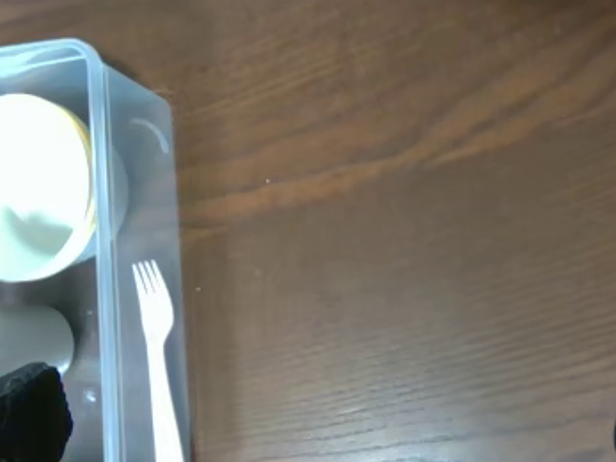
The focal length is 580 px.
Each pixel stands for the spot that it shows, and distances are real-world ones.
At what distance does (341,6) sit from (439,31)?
0.220 feet

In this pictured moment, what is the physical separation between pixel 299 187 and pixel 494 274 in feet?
0.438

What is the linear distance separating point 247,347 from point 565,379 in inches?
7.69

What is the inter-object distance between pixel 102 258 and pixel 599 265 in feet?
0.892

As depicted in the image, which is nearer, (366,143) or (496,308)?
(496,308)

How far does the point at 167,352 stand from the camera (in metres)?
0.382

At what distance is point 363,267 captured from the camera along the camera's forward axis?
361 mm

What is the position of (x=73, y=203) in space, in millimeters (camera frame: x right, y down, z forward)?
(-148, -18, 371)

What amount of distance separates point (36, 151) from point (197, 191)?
0.339 feet

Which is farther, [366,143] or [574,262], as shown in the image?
[366,143]

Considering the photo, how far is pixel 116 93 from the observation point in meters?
0.322

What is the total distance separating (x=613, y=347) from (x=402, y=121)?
17.8cm

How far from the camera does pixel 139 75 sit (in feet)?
1.369

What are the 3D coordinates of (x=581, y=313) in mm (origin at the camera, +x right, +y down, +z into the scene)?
(155, 47, 320)

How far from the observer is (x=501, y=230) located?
0.335 meters

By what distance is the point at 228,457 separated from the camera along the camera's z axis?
386 mm

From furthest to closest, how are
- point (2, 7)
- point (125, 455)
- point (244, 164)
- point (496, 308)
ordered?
point (2, 7), point (244, 164), point (496, 308), point (125, 455)

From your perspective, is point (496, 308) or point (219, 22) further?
point (219, 22)

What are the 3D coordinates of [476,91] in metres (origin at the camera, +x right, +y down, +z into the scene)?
(0.102, -0.085, 0.342)

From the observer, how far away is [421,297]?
13.74 inches

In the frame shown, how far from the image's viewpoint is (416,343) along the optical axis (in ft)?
1.146

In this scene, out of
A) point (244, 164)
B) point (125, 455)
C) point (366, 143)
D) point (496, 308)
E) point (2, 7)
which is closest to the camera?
point (125, 455)

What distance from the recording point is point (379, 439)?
35.5 cm
